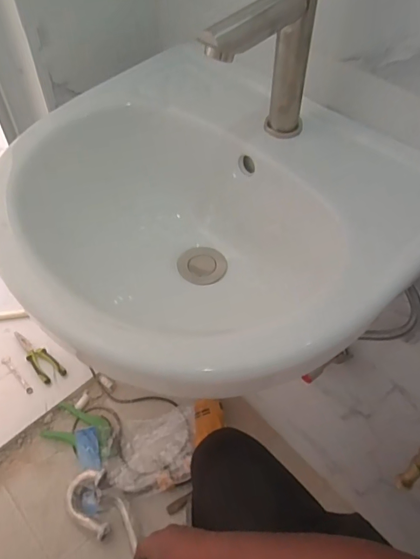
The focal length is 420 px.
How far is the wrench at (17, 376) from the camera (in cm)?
110.1
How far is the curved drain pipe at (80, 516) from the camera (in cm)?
92.8
